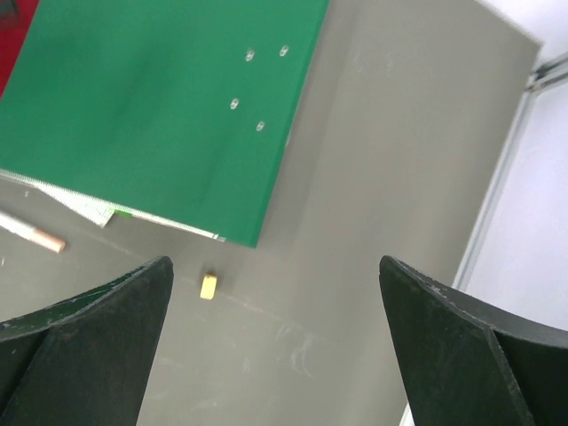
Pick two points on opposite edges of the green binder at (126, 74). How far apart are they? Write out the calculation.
Actual size ≈ 28.0 cm
Edge pixels: (24, 44), (290, 124)
Apparent size = sqrt((290 - 24)^2 + (124 - 44)^2) = 278 px
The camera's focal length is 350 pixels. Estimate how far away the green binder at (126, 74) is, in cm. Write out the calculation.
Depth = focal length * actual size / apparent size = 350 * 28.0 / 278 = 35.3 cm
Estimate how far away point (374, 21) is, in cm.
45.4
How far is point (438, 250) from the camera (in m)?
0.462
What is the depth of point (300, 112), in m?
0.427
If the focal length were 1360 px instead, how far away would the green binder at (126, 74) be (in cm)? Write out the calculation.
Depth = focal length * actual size / apparent size = 1360 * 28.0 / 278 = 137.0 cm
